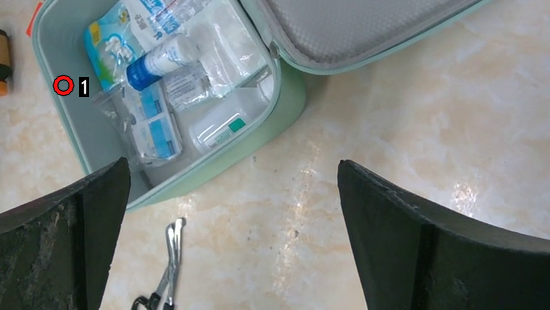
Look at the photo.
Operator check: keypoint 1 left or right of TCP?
Easy: left.
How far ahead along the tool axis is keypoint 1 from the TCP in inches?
Roughly 7.7 inches ahead of the tips.
